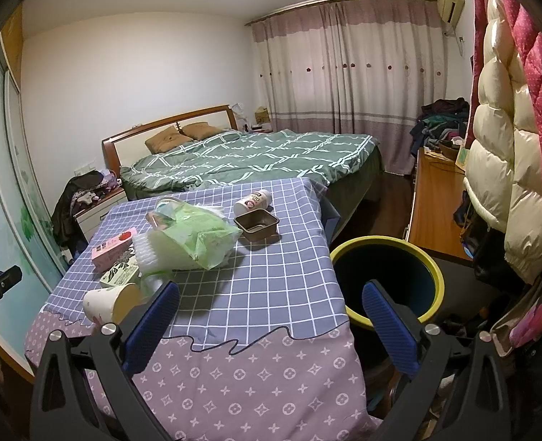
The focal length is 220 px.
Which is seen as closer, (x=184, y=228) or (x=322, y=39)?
(x=184, y=228)

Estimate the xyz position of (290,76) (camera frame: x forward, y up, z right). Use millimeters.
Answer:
(2826, 2174, 292)

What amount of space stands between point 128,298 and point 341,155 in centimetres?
145.6

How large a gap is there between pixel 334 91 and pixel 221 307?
123.02 inches

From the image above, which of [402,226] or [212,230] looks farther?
[402,226]

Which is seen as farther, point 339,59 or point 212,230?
point 339,59

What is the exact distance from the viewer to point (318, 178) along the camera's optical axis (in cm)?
107.2

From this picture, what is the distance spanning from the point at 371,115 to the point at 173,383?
10.165 feet

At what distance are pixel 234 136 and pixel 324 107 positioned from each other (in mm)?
1357

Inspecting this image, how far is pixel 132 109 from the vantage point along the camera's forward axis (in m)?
1.94

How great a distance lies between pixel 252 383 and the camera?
18.2 cm

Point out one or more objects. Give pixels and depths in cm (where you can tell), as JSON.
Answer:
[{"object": "little bottle", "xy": [253, 201], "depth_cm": 46.0}, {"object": "trash bin", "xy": [427, 262], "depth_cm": 35.6}, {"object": "small brown tray", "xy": [256, 222]}, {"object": "bed", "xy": [251, 157]}]

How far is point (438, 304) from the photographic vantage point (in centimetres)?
26.3

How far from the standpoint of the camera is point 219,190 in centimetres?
59.0

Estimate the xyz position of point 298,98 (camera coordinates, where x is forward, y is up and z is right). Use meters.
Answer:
(2.931, 1.820, 0.417)

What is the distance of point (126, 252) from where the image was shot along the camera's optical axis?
360 mm

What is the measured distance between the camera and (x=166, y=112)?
2302 mm

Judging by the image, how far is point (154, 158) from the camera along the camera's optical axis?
1975 millimetres
